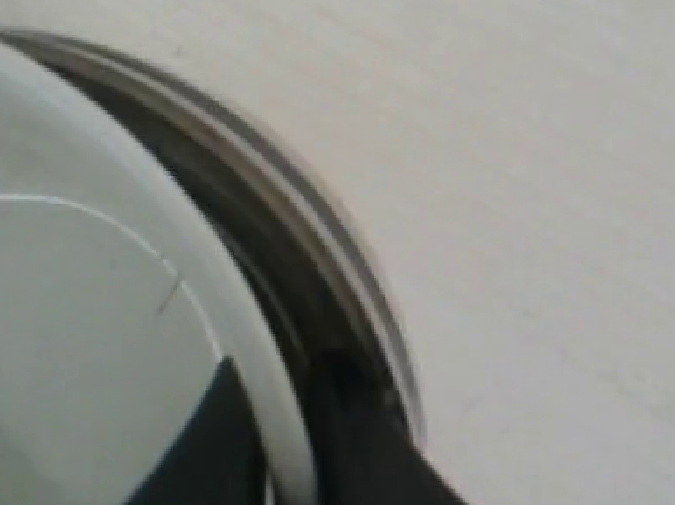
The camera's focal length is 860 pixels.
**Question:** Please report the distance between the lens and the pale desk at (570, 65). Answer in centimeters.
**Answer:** Roughly 18.3 cm.

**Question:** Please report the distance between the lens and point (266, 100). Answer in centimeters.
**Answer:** Roughly 18.9 cm.

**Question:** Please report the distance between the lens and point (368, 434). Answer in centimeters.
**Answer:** Roughly 9.6 cm.

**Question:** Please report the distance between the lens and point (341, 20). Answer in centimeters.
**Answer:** Roughly 18.5 cm.

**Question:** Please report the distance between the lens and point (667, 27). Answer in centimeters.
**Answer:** Roughly 18.0 cm.

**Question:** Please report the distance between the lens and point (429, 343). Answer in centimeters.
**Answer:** Roughly 19.4 cm.

